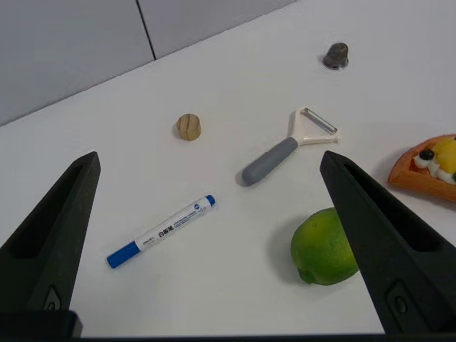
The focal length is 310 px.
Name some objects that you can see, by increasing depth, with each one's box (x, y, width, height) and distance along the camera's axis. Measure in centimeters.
- green lime: [291, 208, 67, 77]; 27.7 cm
- blue and white marker: [107, 195, 109, 74]; 36.6 cm
- gray vegetable peeler: [242, 107, 97, 79]; 37.2 cm
- small wooden cylinder: [176, 114, 25, 27]; 41.9 cm

